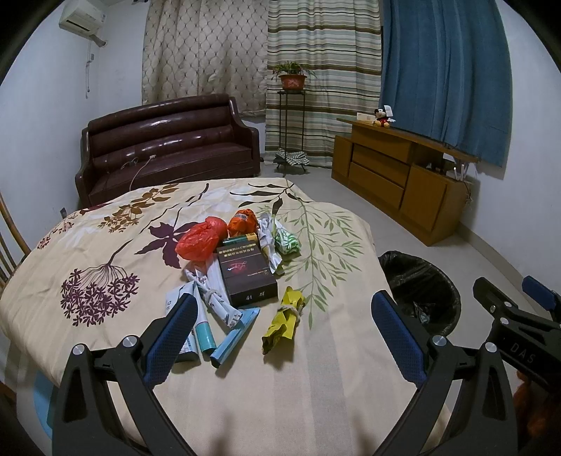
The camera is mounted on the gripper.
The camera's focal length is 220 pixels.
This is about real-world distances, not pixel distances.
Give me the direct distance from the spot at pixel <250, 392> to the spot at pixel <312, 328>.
About 92mm
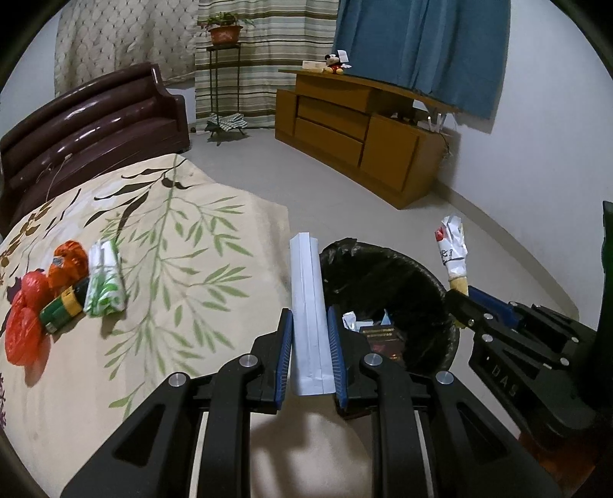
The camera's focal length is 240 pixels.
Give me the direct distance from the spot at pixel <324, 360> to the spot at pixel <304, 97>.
About 1808mm
